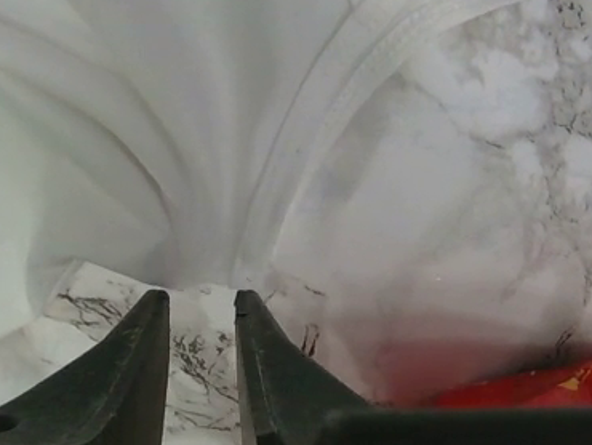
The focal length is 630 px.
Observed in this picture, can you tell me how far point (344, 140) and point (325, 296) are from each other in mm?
57

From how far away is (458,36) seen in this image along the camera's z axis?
0.511ft

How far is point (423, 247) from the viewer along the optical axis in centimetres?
19.8

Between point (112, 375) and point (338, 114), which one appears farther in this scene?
point (338, 114)

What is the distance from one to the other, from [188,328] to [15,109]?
0.288ft

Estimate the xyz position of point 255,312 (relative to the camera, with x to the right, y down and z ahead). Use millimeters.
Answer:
(-8, 18, 125)

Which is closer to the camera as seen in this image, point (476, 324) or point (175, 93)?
point (175, 93)

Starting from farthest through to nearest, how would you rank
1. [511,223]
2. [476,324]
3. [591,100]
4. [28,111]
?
[476,324], [511,223], [591,100], [28,111]

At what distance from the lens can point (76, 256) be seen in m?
0.164

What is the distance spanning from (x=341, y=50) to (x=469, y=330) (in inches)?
4.86

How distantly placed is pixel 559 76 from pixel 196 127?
9.6cm

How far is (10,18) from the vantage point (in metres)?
0.123

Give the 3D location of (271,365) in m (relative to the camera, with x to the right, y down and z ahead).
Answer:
(-0.004, 0.022, 0.096)

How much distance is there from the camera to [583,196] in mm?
202

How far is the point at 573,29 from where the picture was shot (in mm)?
164

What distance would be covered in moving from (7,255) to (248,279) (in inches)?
2.67

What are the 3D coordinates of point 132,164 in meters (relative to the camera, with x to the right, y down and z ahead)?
(-0.040, -0.014, 0.151)

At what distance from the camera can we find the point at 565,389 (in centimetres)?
22.5

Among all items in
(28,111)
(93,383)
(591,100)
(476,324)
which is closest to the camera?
(93,383)

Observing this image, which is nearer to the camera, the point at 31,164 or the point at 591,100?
the point at 31,164

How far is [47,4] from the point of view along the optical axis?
0.124m

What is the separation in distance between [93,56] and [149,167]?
31mm

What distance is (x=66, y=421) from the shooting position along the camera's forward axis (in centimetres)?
7.2
